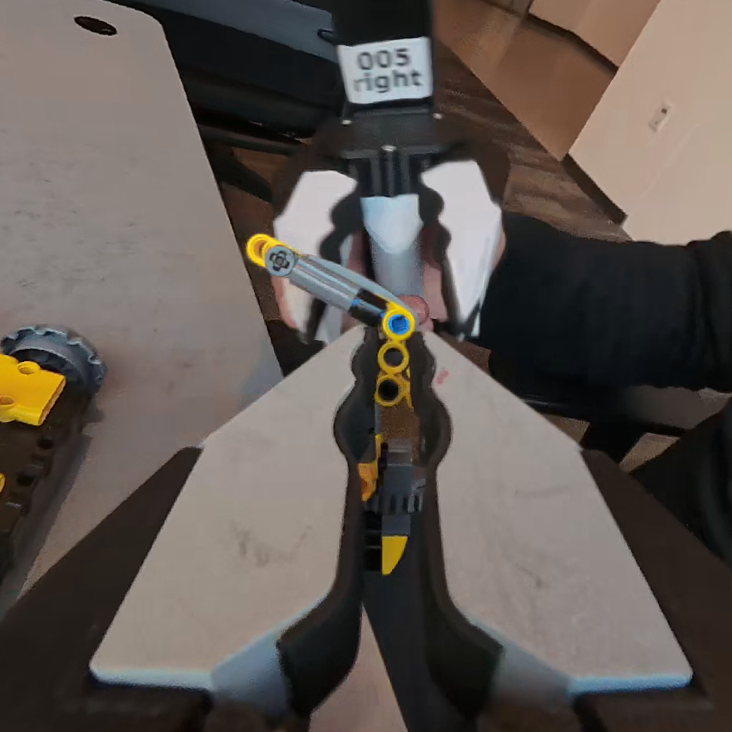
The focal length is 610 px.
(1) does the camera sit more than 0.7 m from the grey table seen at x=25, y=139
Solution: no
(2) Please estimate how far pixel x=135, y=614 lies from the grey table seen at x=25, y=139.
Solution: It comes to 0.425 m.
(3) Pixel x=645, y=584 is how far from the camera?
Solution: Around 0.071 m.
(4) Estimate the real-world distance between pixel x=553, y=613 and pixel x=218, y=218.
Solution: It's about 0.394 m.
